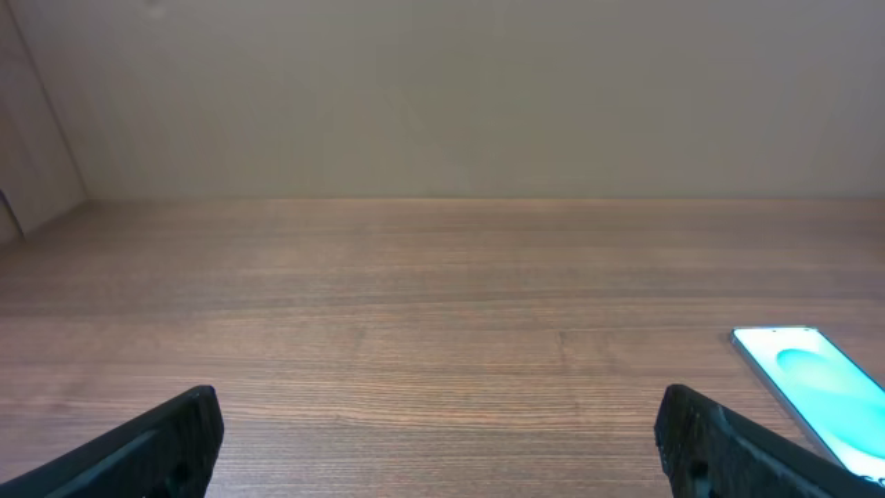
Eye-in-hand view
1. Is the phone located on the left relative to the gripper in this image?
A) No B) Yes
A
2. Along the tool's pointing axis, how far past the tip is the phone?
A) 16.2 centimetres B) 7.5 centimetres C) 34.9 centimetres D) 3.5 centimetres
A
